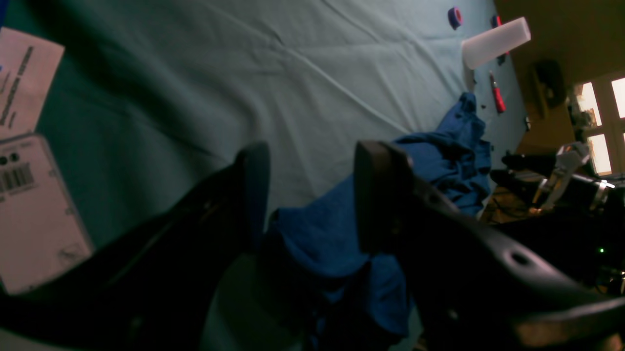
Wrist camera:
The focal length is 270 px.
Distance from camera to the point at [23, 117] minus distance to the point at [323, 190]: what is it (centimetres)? -14.9
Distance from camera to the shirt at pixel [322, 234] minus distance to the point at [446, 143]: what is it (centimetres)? -20.2
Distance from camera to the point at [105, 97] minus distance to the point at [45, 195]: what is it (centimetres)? 3.2
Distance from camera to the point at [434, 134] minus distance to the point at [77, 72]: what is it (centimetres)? 28.0
